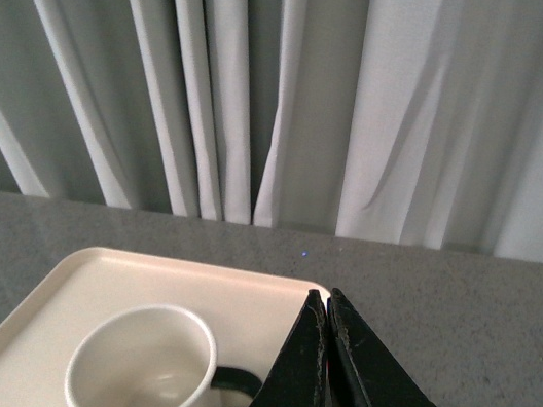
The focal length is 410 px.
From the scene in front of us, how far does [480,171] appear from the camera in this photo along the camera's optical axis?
0.419m

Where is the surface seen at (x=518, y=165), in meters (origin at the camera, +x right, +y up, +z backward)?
(0.254, 0.039, -0.406)

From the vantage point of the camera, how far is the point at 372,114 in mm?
380

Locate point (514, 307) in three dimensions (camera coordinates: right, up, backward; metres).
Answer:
(0.248, -0.107, -0.401)

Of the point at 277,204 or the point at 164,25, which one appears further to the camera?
the point at 277,204

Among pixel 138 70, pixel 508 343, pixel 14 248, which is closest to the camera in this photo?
pixel 508 343

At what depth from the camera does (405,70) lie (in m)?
0.338

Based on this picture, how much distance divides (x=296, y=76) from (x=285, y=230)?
20.6 cm

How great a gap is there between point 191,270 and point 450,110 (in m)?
0.311

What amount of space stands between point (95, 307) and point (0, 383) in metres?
0.097

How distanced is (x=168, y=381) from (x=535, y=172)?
39.7 centimetres

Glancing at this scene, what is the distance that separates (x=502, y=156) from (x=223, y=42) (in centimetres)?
30.4

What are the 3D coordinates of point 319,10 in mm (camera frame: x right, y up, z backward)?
(42, 170, -359)

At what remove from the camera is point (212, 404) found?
27.4 cm

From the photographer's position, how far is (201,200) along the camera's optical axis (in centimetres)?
52.6

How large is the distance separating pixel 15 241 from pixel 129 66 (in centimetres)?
26.2

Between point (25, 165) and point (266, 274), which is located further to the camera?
point (25, 165)

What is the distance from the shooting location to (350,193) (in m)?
0.457

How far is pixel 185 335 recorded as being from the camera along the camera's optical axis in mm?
304

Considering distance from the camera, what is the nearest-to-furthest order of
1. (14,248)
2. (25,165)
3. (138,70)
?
(138,70)
(14,248)
(25,165)

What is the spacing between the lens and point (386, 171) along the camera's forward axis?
0.413 metres

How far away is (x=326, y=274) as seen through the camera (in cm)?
45.2

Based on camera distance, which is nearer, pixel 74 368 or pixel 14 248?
pixel 74 368
